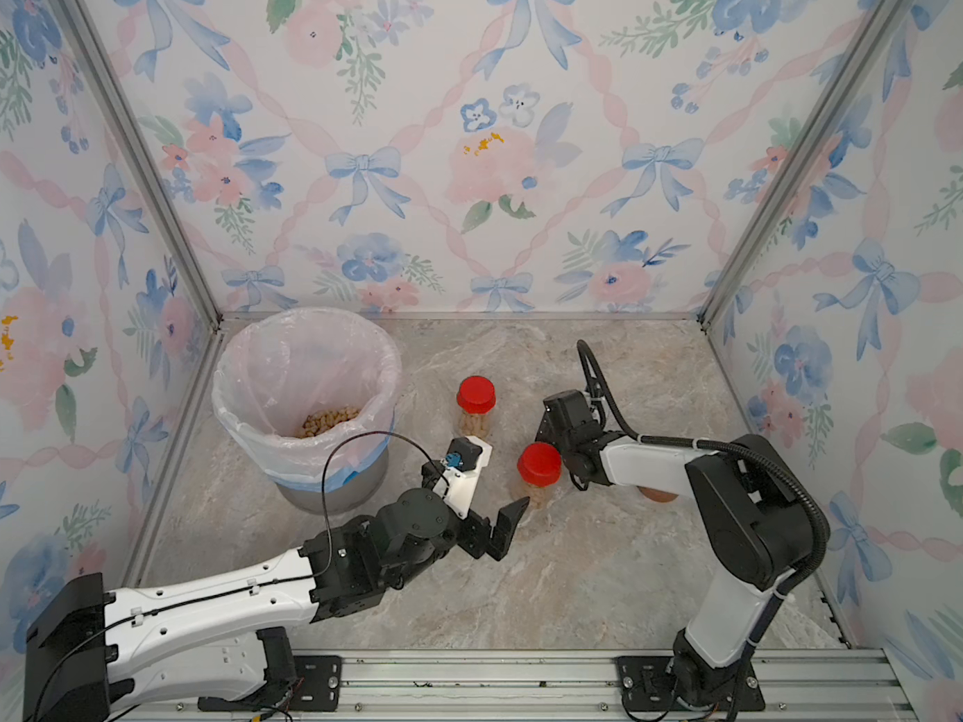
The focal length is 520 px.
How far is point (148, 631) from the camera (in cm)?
43.6
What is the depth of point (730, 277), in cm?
115.3
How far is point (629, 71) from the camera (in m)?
0.852
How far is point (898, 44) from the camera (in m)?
0.765
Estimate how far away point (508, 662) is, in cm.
78.9
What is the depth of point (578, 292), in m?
1.232
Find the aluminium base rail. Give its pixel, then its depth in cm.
(408, 687), 77.0 cm
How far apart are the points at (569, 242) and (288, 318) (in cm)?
62.6
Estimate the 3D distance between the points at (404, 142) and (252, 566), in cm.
76.3
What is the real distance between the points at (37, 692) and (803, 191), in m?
1.300
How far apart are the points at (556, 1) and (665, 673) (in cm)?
101.6
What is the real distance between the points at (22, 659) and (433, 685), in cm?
56.3
